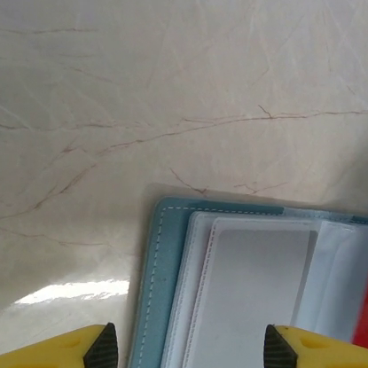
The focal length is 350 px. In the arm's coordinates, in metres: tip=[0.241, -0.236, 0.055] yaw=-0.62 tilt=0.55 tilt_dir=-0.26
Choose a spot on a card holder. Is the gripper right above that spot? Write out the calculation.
Card holder: at (153, 291)
Going straight down, the gripper lands at: (141, 290)
Offset right in the image ≈ 0.004 m
Offset up in the image ≈ -0.001 m
Image right, in the arm's axes = (cos(yaw), sin(yaw)) = (cos(-0.62), sin(-0.62)) = (0.814, -0.581)
Image up, in the arm's axes = (-sin(yaw), cos(yaw)) = (0.581, 0.814)
Move = offset right × image right + offset up × image up = 0.004 × (0.814, -0.581) + (-0.001) × (0.581, 0.814) = (0.003, -0.003) m
Target = tip + move = (0.241, -0.236) + (0.003, -0.003) = (0.244, -0.239) m
Distance to move = √(0.003² + (-0.003)²) = 0.004 m
Lined up (within 0.02 m)? 0.004 < 0.02, so yes
